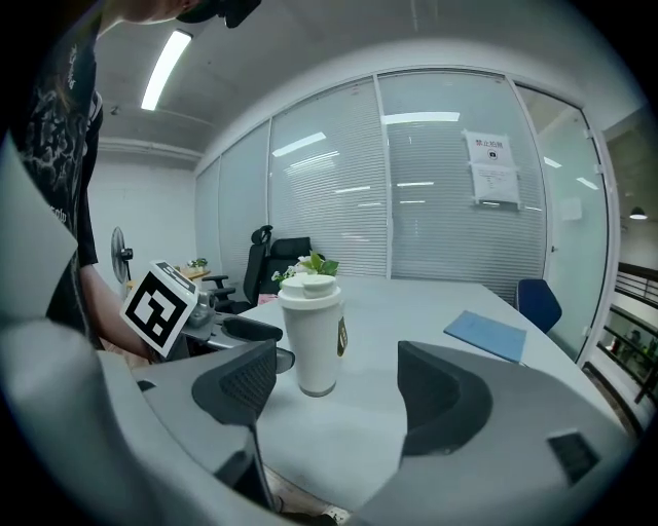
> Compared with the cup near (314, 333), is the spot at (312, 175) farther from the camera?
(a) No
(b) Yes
b
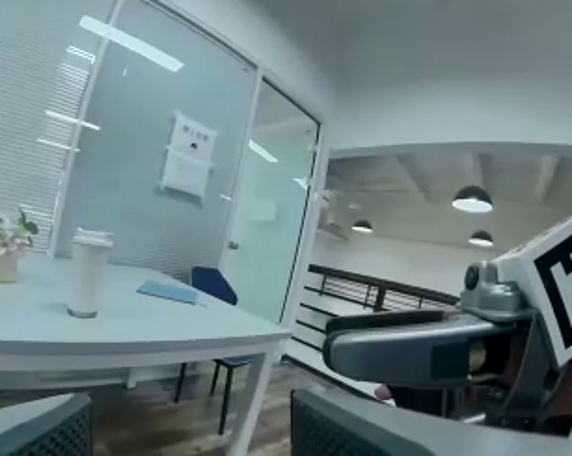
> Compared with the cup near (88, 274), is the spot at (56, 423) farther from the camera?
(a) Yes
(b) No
b
